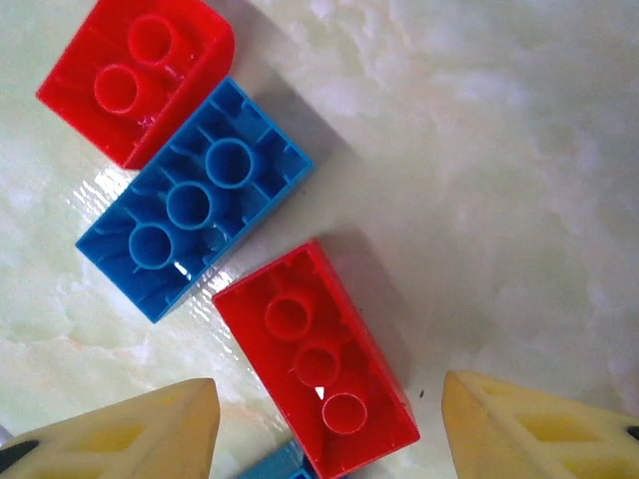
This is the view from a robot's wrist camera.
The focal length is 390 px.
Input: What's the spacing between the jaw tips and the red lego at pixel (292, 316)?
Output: about 2.8 centimetres
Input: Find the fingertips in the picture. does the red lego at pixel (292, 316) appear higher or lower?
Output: higher
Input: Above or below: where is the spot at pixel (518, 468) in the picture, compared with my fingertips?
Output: below
